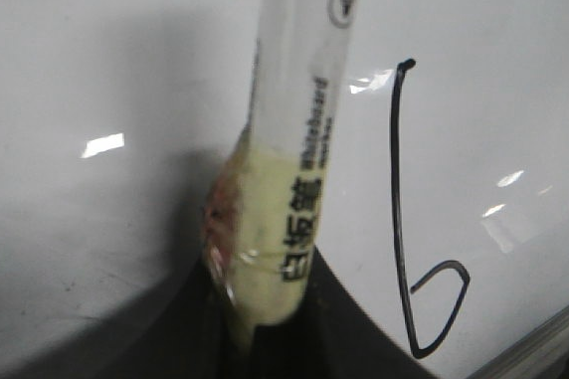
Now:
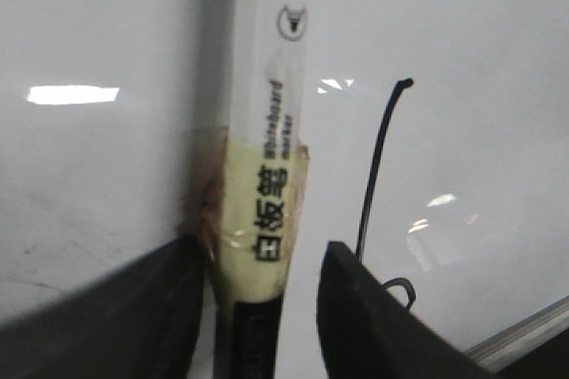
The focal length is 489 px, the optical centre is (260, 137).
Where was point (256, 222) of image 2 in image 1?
moved
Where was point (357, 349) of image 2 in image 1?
on the gripper
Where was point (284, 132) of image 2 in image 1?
moved
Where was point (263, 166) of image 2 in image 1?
moved
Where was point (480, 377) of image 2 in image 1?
on the gripper
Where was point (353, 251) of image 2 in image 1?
on the gripper
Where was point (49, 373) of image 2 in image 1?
on the gripper
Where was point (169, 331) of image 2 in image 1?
on the gripper
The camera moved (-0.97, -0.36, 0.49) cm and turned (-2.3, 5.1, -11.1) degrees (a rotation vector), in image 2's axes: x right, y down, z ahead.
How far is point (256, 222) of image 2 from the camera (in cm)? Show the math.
In image 1: it moved, so can't triangulate
Depth: about 9.2 cm
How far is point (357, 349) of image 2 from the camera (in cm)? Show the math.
In image 1: it moves with the camera, so can't triangulate
Depth: about 9.5 cm
